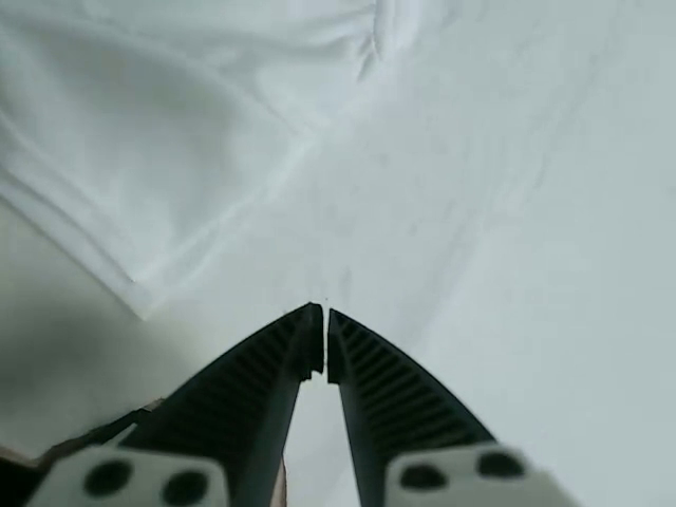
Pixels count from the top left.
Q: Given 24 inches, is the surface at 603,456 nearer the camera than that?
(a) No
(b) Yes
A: (b)
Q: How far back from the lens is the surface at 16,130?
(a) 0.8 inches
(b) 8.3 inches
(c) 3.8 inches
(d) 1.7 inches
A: (b)
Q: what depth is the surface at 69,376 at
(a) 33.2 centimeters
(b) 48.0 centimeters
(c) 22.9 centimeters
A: (c)
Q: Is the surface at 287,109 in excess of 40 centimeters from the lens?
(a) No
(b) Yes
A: (a)
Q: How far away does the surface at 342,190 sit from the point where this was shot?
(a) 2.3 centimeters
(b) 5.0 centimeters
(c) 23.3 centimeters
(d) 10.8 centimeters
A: (c)
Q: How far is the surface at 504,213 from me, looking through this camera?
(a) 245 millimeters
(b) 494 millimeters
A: (a)
